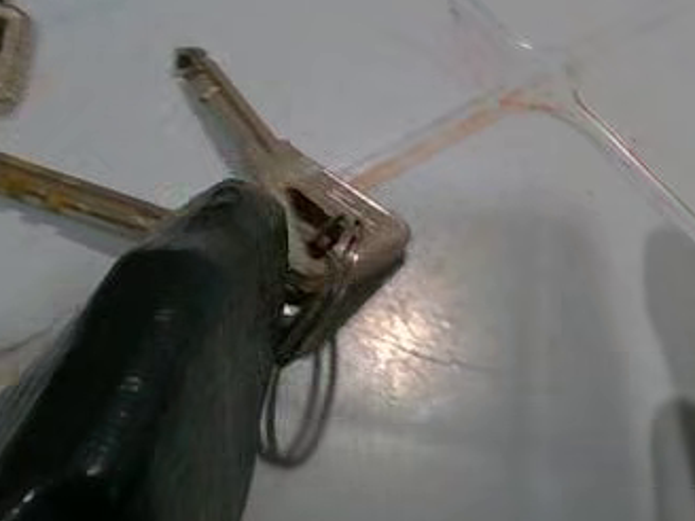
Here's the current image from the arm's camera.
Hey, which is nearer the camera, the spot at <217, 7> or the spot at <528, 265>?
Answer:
the spot at <528, 265>
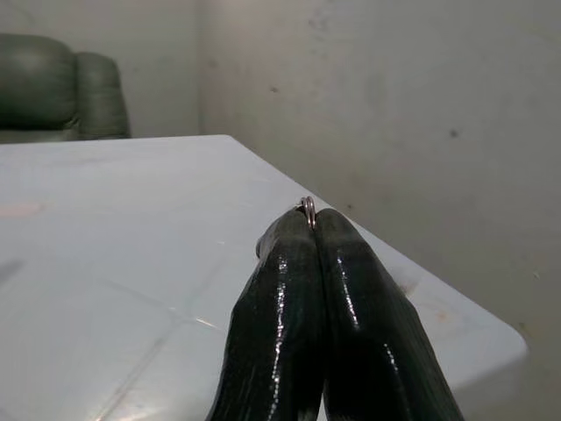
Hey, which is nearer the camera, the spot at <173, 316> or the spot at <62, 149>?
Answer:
the spot at <173, 316>
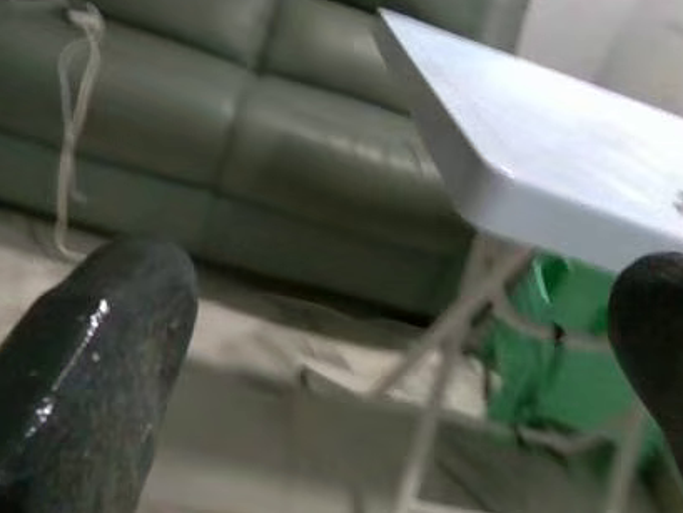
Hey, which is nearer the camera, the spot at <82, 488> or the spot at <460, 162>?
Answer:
the spot at <82, 488>
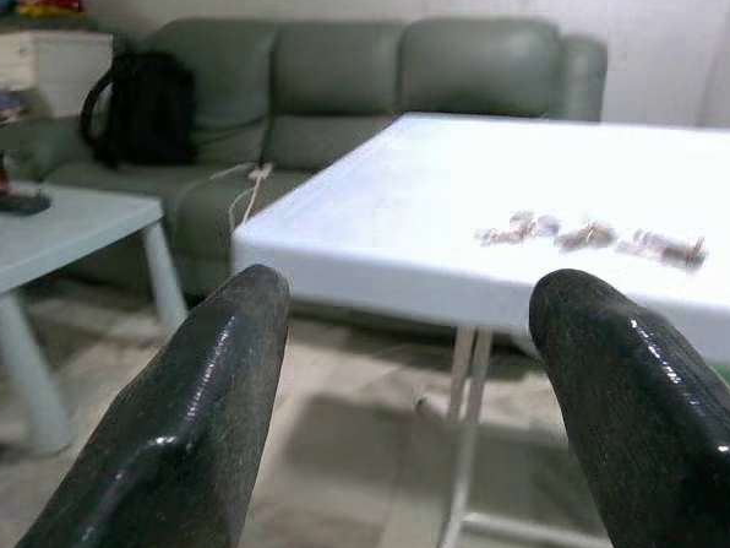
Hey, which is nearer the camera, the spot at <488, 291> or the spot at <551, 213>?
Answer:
the spot at <488, 291>
